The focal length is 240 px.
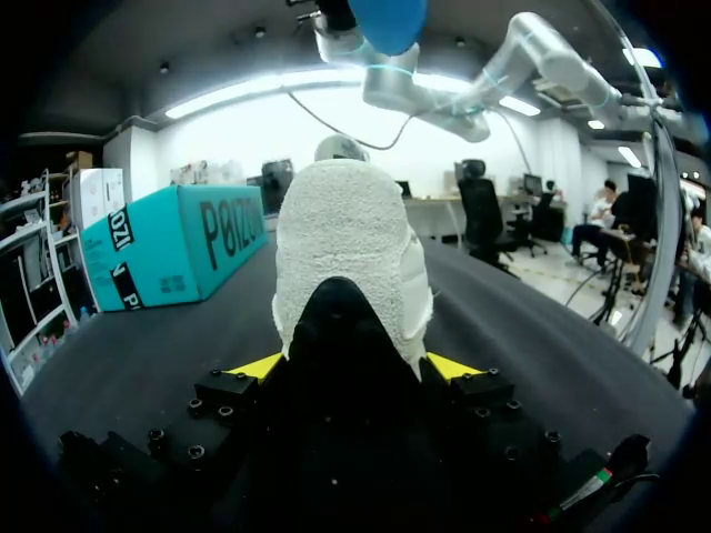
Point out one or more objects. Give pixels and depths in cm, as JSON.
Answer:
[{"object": "teal shoebox", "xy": [168, 245], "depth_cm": 23.1}]

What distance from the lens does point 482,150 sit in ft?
9.80

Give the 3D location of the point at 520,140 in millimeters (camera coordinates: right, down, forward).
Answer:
(2998, -2415, 2995)

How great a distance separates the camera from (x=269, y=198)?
8.150 feet

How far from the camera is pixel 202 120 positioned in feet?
7.64

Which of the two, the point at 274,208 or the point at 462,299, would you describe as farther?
the point at 274,208

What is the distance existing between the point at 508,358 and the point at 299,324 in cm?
13.7

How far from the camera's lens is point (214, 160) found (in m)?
2.55

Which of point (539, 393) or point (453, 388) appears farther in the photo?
point (539, 393)

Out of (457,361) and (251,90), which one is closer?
(457,361)

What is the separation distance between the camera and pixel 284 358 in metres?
0.10

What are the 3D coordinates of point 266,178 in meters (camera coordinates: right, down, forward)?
(-1.050, -1.100, 2.437)

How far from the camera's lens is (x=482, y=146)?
9.727ft

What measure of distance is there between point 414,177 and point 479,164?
60.23 inches

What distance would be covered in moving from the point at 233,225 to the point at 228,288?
0.478 feet

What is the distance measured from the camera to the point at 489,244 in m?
1.71

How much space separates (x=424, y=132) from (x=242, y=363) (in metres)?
3.53

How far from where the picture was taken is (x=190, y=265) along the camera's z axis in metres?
0.24
